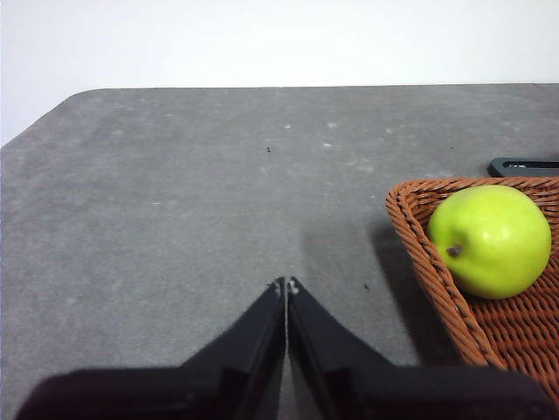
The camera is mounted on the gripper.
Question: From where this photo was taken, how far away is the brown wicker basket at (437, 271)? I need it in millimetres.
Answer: About 222 mm

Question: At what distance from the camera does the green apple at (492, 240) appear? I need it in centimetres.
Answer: About 23.1 cm

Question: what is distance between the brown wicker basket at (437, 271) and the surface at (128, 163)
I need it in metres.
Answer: About 0.381 m

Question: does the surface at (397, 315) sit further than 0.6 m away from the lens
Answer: No

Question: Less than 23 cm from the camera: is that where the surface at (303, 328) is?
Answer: Yes

